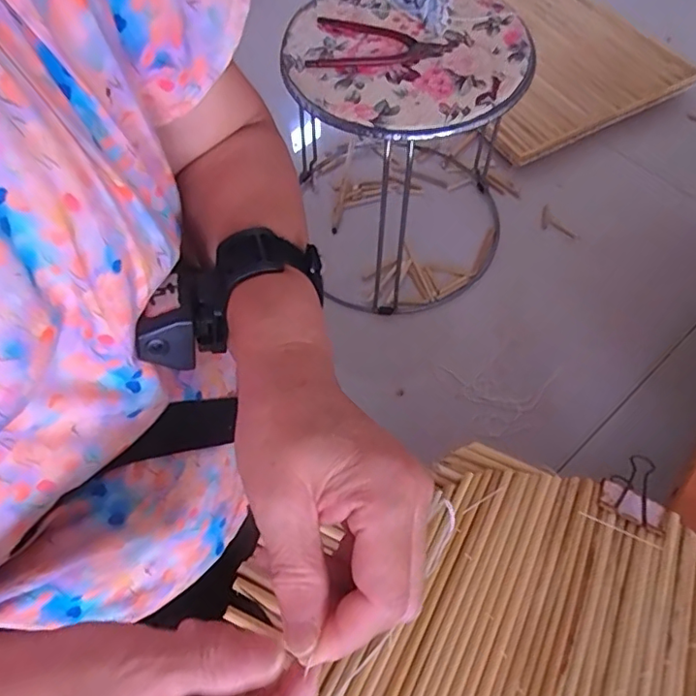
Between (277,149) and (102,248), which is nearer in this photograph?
(102,248)

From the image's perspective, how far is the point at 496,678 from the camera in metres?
0.348

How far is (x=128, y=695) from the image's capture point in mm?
197

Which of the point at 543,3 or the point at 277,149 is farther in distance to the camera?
the point at 543,3

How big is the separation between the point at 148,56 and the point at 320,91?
0.362 metres

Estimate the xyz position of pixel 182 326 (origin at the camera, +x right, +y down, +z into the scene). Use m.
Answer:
(-0.084, -0.011, 0.275)

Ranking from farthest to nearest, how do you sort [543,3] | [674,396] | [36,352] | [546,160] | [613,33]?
[543,3] > [613,33] > [546,160] > [674,396] > [36,352]

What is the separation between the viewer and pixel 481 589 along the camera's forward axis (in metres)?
0.380

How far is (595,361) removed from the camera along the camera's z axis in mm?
827

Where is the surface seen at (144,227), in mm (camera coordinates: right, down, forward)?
(-99, -59, 264)

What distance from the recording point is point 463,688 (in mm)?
344

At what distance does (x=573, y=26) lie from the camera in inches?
46.64

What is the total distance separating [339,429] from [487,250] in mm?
742

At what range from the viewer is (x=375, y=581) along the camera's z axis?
19.1cm

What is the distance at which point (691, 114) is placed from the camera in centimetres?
106.7

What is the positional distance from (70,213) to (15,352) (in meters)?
0.060

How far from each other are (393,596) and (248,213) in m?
0.215

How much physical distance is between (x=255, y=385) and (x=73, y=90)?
0.142m

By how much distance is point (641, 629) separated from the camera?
14.76 inches

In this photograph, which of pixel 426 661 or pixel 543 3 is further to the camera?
pixel 543 3

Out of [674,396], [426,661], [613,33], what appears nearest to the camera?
[426,661]

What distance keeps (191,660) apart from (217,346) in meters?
0.159

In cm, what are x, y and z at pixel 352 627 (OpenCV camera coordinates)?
(0.2, 9.9, 19.3)
